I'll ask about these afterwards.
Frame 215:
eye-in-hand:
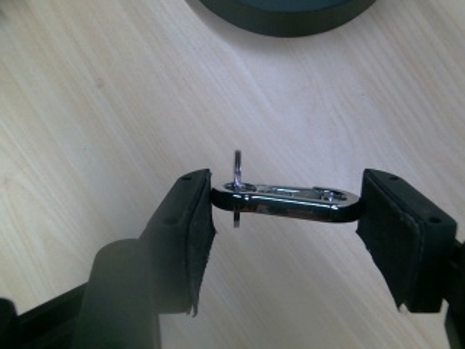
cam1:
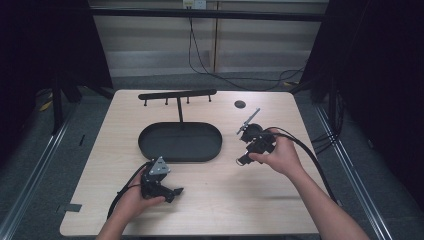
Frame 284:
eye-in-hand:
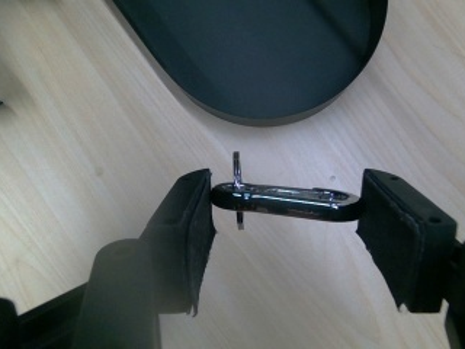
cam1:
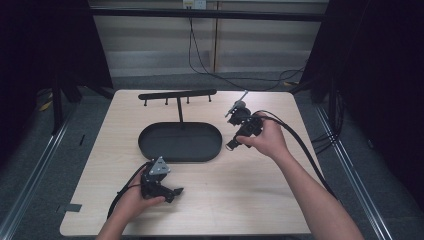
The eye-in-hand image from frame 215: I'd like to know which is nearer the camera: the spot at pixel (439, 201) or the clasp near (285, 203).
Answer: the clasp near (285, 203)
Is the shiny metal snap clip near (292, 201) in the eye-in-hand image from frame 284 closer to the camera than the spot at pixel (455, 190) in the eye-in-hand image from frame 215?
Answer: yes
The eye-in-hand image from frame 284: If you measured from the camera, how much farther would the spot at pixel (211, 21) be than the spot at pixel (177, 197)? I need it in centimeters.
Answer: approx. 14.0 centimetres
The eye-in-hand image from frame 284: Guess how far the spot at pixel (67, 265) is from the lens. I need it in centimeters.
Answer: approx. 22.7 centimetres
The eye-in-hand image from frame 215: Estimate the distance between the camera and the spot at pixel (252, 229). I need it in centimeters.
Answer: approx. 19.2 centimetres
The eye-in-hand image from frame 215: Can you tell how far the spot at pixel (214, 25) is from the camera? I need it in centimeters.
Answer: approx. 19.8 centimetres
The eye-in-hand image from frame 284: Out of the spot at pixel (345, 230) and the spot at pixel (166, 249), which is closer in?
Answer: the spot at pixel (166, 249)
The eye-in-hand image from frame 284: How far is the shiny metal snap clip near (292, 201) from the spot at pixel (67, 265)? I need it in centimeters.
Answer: approx. 19.5 centimetres
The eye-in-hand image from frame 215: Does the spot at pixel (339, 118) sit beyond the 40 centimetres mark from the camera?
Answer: no
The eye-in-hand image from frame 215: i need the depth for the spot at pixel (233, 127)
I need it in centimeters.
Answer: approx. 19.5 centimetres
